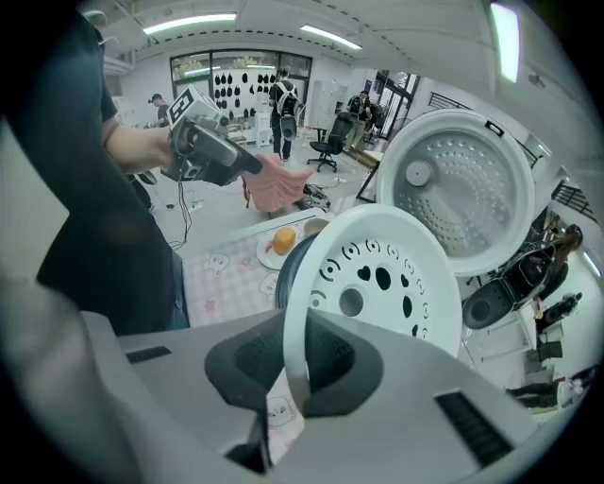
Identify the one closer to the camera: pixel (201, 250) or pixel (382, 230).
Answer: pixel (382, 230)
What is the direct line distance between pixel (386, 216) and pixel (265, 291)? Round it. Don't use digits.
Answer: thirty-seven centimetres
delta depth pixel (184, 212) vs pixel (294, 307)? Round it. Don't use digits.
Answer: one hundred sixty-one centimetres
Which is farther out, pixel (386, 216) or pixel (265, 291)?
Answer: pixel (265, 291)
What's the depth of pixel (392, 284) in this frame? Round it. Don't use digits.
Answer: thirteen centimetres
